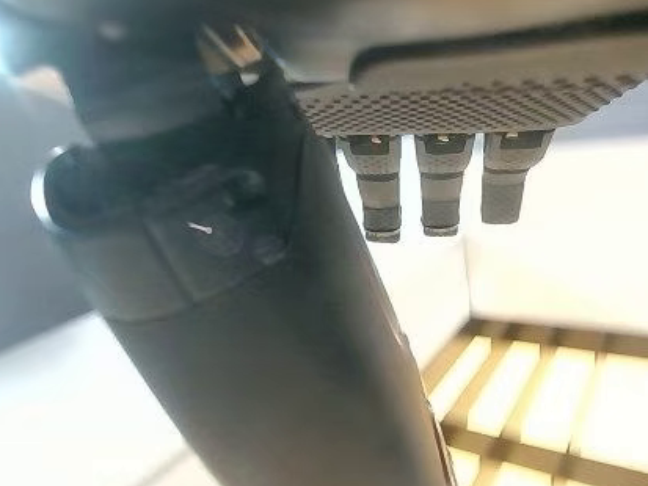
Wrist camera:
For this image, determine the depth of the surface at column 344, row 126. 9.3 centimeters.
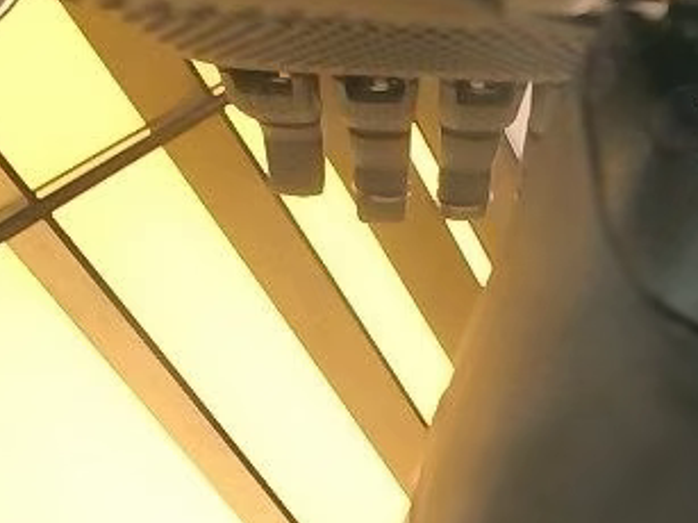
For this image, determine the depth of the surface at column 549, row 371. 6.0 centimeters.
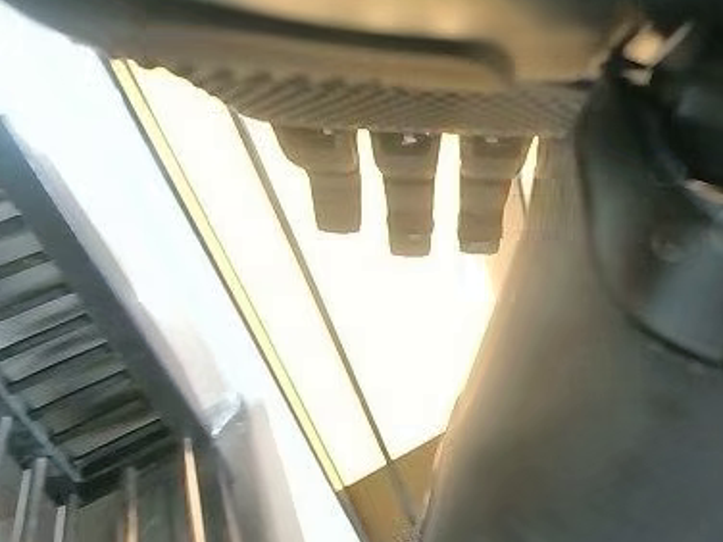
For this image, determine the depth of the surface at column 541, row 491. 6.2 centimeters.
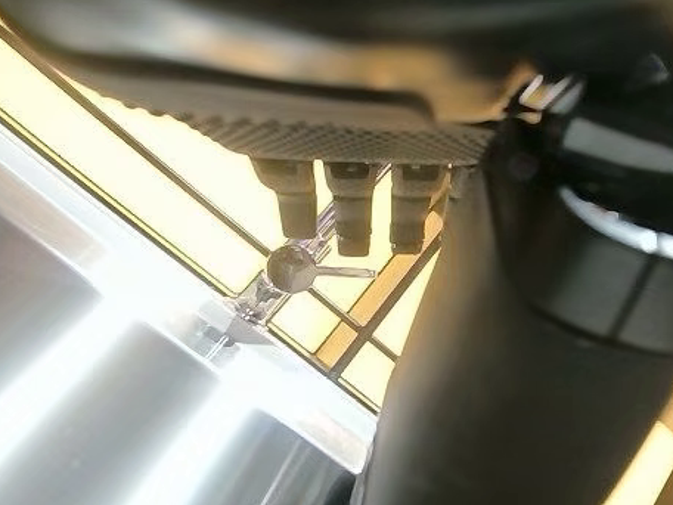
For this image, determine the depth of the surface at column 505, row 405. 5.8 centimeters.
